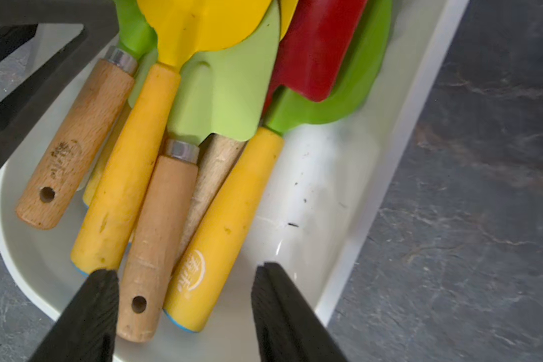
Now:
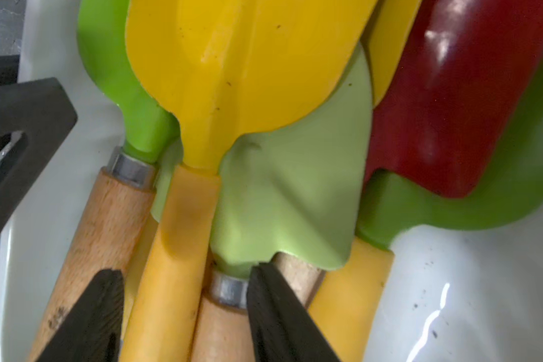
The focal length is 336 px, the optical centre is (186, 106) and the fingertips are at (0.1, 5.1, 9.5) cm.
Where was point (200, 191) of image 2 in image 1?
[167, 79]
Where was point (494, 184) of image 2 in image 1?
[338, 93]
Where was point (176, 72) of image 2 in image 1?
[161, 1]
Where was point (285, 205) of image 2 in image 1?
[220, 100]
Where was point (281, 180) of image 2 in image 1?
[219, 85]
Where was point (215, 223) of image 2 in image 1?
[173, 106]
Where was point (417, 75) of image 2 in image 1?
[304, 24]
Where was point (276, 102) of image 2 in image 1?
[221, 31]
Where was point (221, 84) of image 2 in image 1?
[188, 14]
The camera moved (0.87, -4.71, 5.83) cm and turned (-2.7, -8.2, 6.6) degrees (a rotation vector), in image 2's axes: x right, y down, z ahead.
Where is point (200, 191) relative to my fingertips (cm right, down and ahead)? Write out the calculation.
In image 1: (167, 79)
Lens distortion: small
Without the rotation = (167, 79) rotated by (2.7, 8.2, -6.6) degrees = (211, 63)
Disparity in y = 63 - 191 = -128 px
Pixels from centre = 63 - 106 = -43 px
Depth = (focal length × move down - pixels from centre × move ahead) / disparity = (336 × (-4.71) - (-43) × 5.83) / (-128) = (-1582.56 - (-250.69)) / (-128) = -1331.87 / (-128) = 10.4 cm
Right of the camera ≈ 0.4 cm
Down from the camera ≈ 2.4 cm
From the fingertips = (right, down, depth) - fingertips = (0.4, 2.4, 10.4) - (0.1, 5.1, 9.5) = (0.3, -2.7, 0.9) cm
Would the fingertips close on that exact spot? no
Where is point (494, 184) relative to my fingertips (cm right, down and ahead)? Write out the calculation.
In image 1: (338, 93)
Lens distortion: small
Without the rotation = (338, 93) rotated by (2.7, 8.2, -6.6) degrees = (397, 54)
Disparity in y = 54 - 184 = -130 px
Pixels from centre = 54 - 106 = -52 px
Depth = (focal length × move down - pixels from centre × move ahead) / disparity = (336 × (-4.71) - (-52) × 5.83) / (-130) = (-1582.56 - (-303.16)) / (-130) = -1279.4 / (-130) = 9.8 cm
Right of the camera ≈ 9.1 cm
Down from the camera ≈ 2.1 cm
From the fingertips = (right, down, depth) - fingertips = (9.1, 2.1, 9.8) - (0.1, 5.1, 9.5) = (9.0, -3.0, 0.3) cm
Would the fingertips close on that exact spot? no
